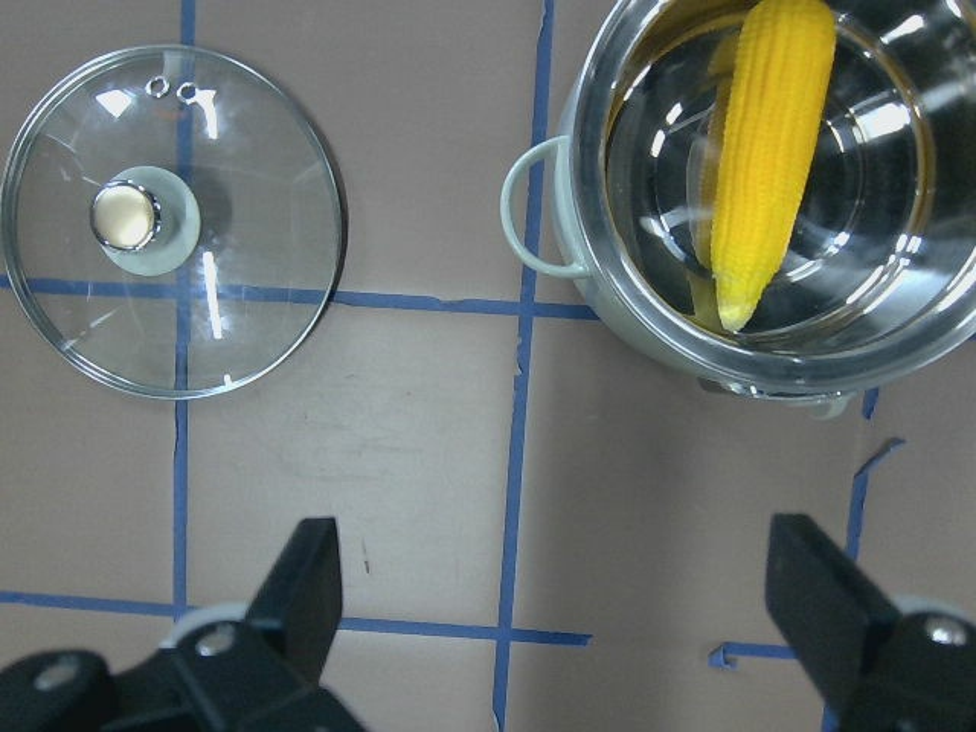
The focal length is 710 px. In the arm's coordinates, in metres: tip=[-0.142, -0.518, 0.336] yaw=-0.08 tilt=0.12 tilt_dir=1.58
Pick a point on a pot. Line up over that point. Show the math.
Pot: pixel (870, 298)
Spot straight below the gripper: (534, 379)
Gap right in the picture ≈ 0.191 m
Gap up in the picture ≈ 0.052 m
Picture right, in the arm's axes = (cos(yaw), sin(yaw)) = (cos(-0.08), sin(-0.08)) = (0.997, -0.080)
Picture up, in the arm's axes = (-sin(yaw), cos(yaw)) = (0.080, 0.997)
Move = gap right × picture right + gap up × picture up = 0.191 × (0.997, -0.080) + 0.052 × (0.080, 0.997) = (0.195, 0.037) m
Target = tip + move = (-0.142, -0.518) + (0.195, 0.037) = (0.053, -0.481) m
Distance to move = √(0.195² + 0.037²) = 0.198 m
Already lined up (within 0.02 m)? 0.198 ≥ 0.02, so no
